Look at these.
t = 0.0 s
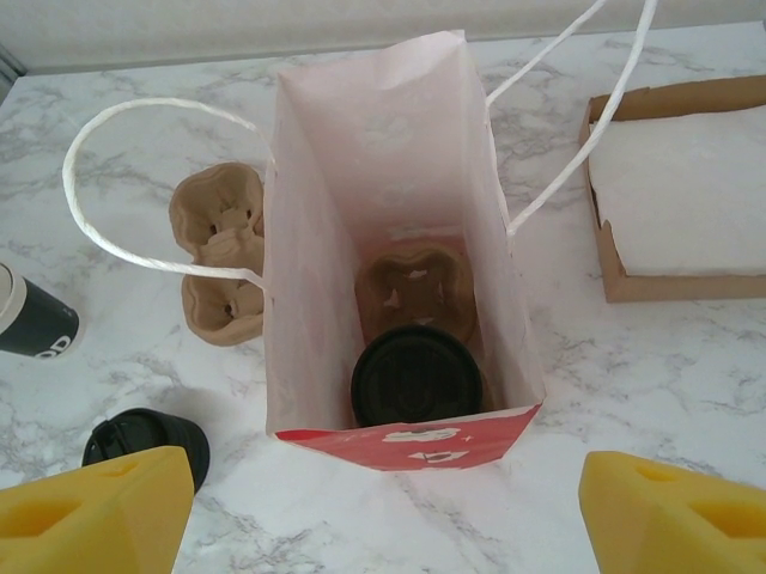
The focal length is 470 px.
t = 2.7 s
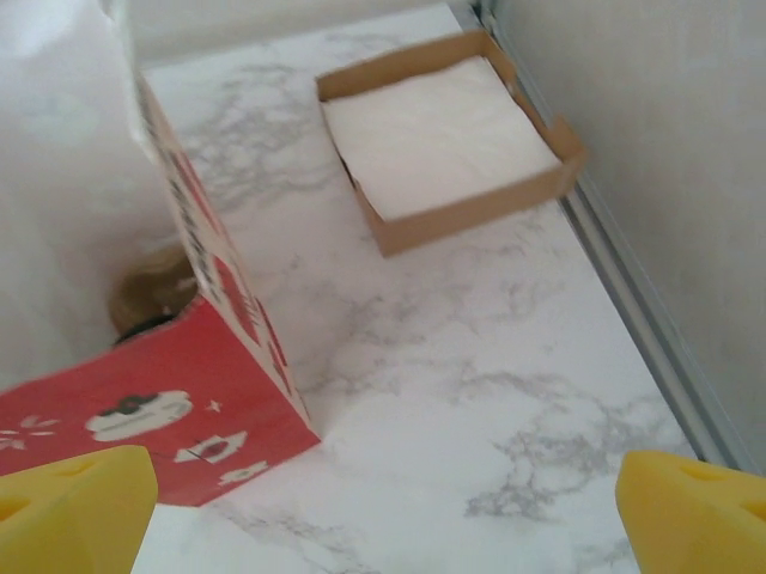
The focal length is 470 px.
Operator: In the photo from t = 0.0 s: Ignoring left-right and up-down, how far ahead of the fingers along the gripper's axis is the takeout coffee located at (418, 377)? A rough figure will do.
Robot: 8 inches
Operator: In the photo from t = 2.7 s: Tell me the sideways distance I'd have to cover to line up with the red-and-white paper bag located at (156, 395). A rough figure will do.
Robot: 4 inches left
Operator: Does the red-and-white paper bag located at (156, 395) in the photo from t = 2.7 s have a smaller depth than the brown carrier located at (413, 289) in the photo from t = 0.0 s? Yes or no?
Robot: yes
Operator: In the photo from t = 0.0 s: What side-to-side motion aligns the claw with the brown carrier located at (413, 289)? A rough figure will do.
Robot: 1 inch right
